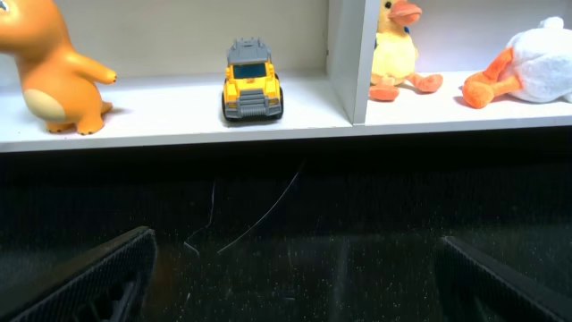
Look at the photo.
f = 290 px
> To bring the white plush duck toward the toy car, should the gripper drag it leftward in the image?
yes
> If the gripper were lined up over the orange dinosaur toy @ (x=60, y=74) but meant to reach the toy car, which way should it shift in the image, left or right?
right
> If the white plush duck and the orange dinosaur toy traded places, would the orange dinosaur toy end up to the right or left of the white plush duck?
right
